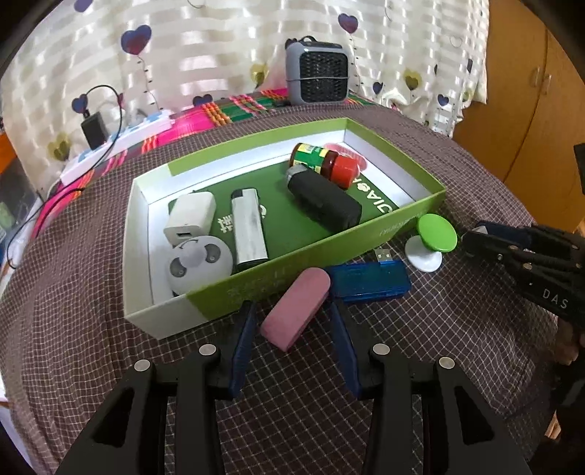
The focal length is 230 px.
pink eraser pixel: (x=296, y=312)
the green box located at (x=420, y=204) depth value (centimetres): 14.0
